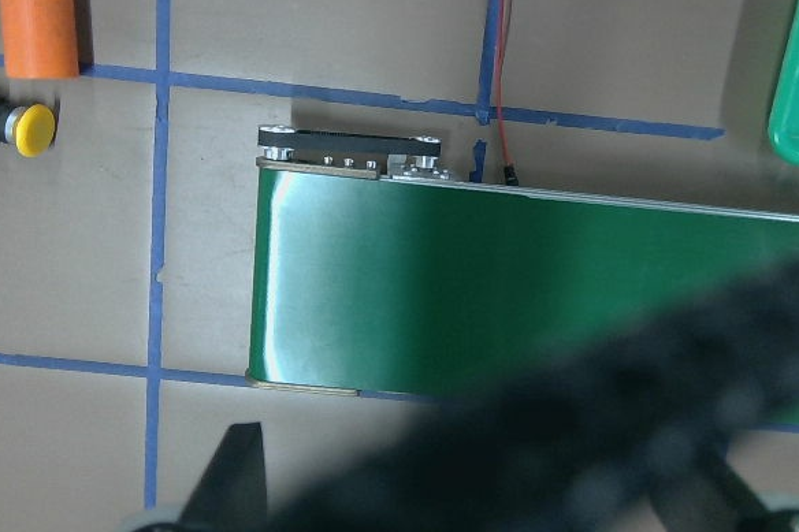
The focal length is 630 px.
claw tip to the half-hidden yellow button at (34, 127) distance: 42.3 centimeters
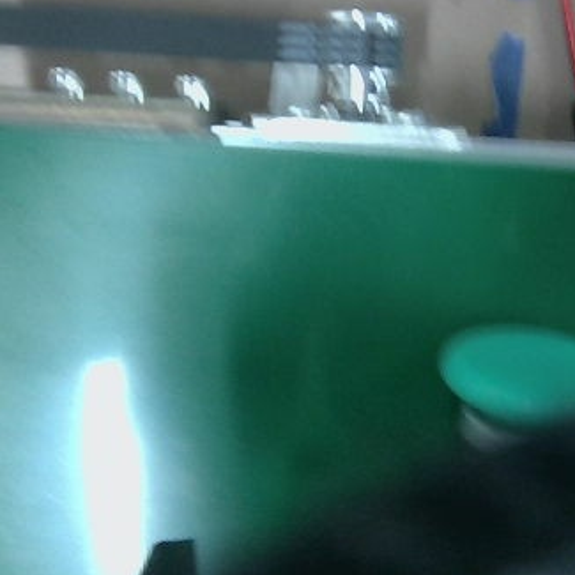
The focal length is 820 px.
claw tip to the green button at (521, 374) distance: 4.8 centimeters
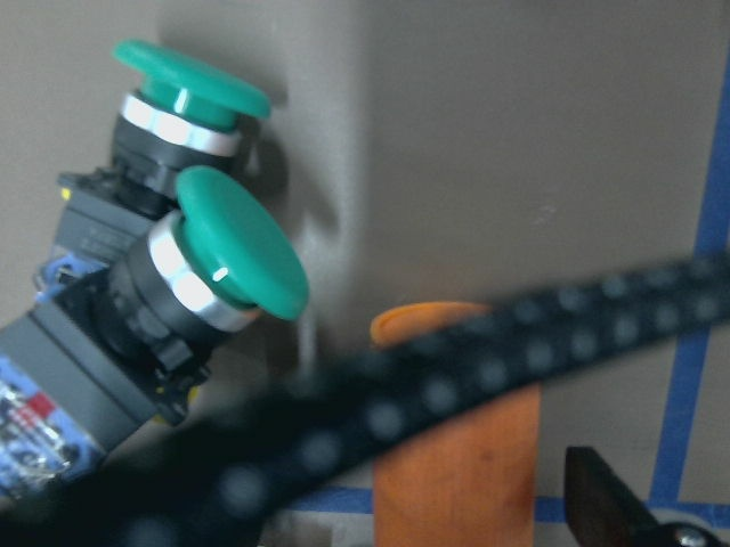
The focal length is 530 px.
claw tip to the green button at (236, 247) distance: 9.2 centimeters
